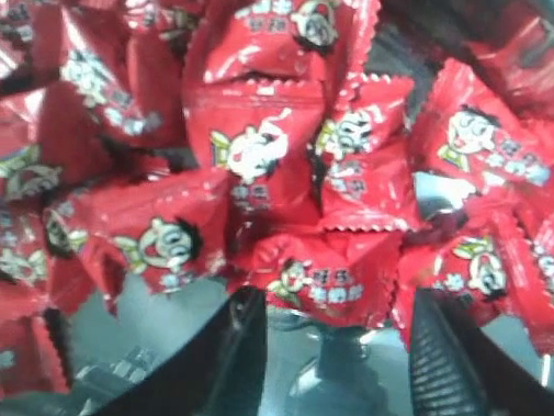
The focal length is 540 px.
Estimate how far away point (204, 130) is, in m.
0.124
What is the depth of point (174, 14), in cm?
11.4
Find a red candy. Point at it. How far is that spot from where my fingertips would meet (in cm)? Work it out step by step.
Where the fingertips would meet: at (341, 326), depth ≈ 12.0 cm
Red candy: at (325, 276), depth ≈ 11.8 cm
Ahead = object depth - fingertip depth = 11.8 - 12.0 = -0.2 cm
Right of the fingertips ≈ -0.3 cm
Down from the fingertips ≈ -1.2 cm
Straight-line distance = sqrt(ahead^2 + right^2 + down^2) = sqrt((-0.2)^2 + (-0.3)^2 + (-1.2)^2) = 1.3 cm
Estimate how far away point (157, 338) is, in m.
0.145
